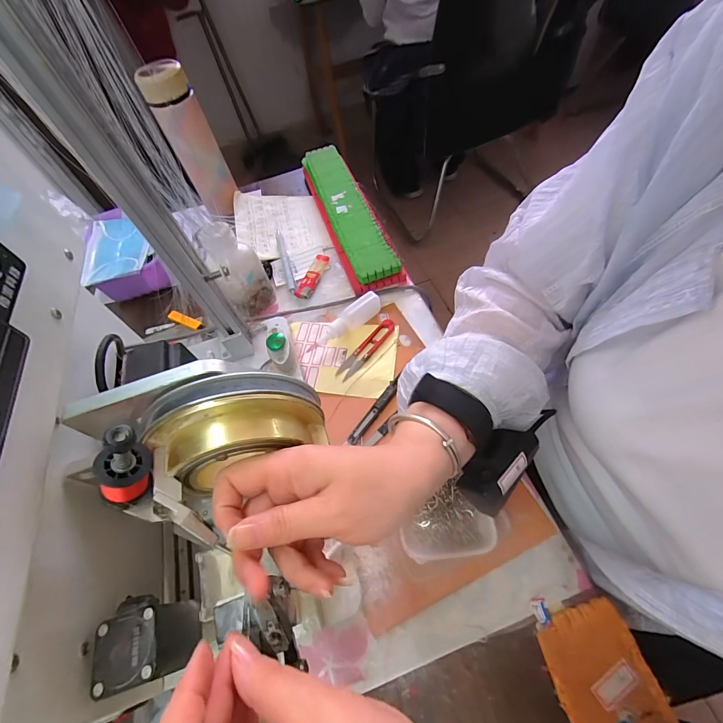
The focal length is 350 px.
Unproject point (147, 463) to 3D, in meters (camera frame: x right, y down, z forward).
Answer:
(-0.125, 0.060, 0.206)

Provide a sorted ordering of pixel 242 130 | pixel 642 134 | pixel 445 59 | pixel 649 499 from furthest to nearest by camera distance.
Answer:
pixel 242 130
pixel 445 59
pixel 649 499
pixel 642 134

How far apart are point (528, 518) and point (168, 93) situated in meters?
0.65

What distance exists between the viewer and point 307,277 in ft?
1.72

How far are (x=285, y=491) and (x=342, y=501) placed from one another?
0.04 m

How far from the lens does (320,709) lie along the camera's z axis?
0.14 metres

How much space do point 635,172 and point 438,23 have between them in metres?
0.97

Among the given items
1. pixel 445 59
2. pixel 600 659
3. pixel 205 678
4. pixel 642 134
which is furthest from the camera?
pixel 445 59

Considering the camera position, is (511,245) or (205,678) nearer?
(205,678)

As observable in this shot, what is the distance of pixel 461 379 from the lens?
0.26 meters

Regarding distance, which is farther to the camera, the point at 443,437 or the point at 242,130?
the point at 242,130

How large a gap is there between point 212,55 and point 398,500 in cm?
164.4

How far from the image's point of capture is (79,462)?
0.26 m

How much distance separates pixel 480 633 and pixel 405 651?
0.07m

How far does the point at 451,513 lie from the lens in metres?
0.33

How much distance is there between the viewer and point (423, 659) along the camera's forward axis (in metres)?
0.29

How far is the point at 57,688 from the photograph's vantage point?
8.39 inches

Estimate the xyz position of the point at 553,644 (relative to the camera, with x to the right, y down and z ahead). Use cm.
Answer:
(15.1, 22.2, 27.6)

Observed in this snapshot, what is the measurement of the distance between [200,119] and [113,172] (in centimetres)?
31.6

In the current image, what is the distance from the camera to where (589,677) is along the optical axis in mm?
263

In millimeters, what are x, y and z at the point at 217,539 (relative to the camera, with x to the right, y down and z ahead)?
(-85, 104, 207)

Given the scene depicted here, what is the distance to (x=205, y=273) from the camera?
364 mm

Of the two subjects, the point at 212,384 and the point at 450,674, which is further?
the point at 450,674
